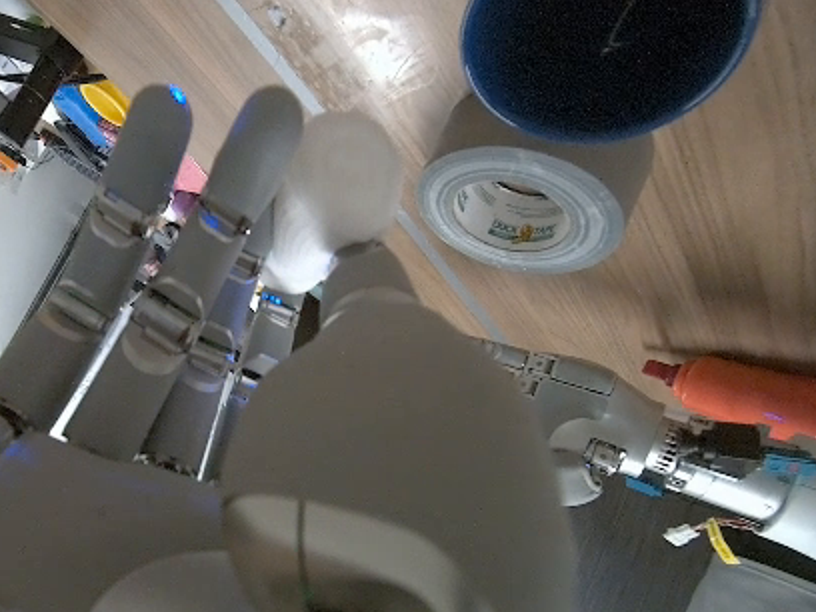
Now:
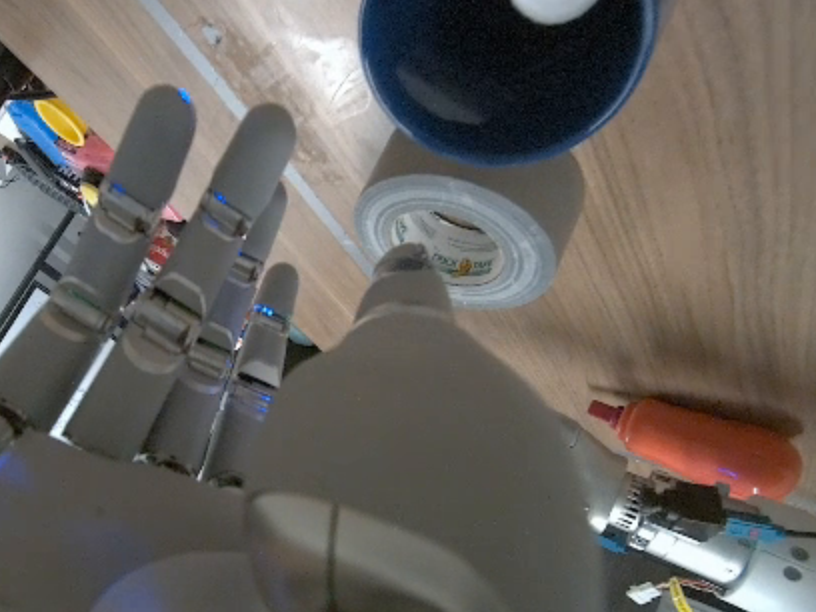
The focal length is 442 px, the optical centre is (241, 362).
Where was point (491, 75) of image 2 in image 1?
[578, 56]
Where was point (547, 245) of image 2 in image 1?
[615, 210]
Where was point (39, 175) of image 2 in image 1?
[78, 156]
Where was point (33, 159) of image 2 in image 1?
[72, 140]
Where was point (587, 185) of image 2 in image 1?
[657, 148]
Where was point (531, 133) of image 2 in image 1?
[620, 112]
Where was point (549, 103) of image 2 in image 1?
[638, 82]
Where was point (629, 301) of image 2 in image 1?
[692, 260]
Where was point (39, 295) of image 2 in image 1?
hidden
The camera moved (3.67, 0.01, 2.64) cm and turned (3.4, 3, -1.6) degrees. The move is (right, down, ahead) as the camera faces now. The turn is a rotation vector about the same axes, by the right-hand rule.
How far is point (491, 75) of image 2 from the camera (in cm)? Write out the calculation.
Match in image 1: (578, 56)
Lens distortion: small, but non-square pixels can throw off triangulation
Estimated depth ≈ 17.2 cm
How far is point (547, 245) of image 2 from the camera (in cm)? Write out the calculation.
Match in image 1: (615, 210)
Lens distortion: small, but non-square pixels can throw off triangulation
Estimated depth ≈ 25.9 cm
